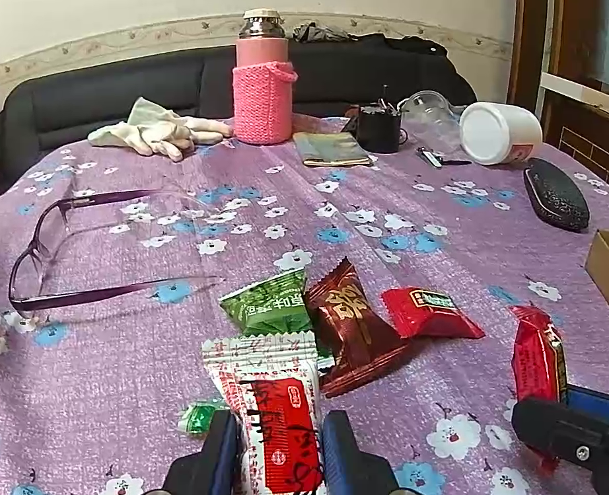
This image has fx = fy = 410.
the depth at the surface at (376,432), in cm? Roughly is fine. 17 centimeters
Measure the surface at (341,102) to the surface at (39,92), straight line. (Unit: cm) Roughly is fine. 116 centimeters
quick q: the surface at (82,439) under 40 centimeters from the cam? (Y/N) Y
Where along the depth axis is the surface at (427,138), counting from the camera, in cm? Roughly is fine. 54 centimeters
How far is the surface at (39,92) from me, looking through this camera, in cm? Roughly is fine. 125 centimeters
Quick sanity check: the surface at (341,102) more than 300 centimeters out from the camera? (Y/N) N
